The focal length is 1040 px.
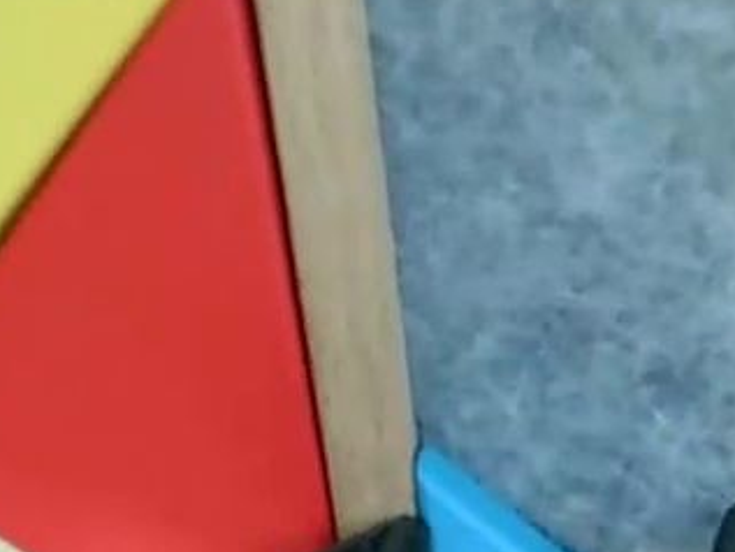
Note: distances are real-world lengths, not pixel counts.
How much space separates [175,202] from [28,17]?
21 millimetres

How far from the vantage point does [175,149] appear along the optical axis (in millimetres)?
104

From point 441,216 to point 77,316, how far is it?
3.8cm

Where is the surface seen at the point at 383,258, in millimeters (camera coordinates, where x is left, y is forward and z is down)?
(-2, 106, -2)

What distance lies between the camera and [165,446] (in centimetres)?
11.3

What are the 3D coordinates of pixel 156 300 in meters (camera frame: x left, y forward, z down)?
(0.021, 0.108, 0.003)

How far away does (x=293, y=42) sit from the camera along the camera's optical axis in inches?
3.94

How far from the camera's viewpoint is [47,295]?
0.362 ft

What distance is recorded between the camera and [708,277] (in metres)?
0.11

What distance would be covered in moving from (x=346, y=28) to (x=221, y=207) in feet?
0.07

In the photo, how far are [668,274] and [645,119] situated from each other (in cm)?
1.7

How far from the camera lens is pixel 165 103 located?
0.10 meters

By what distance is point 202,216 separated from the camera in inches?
4.15

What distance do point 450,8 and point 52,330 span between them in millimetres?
52

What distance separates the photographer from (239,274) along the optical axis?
4.20 inches

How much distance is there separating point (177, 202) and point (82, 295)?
0.047 ft

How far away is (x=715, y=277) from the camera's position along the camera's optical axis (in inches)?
4.25

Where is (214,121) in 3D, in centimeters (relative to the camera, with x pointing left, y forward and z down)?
(1.4, 10.3, -1.5)
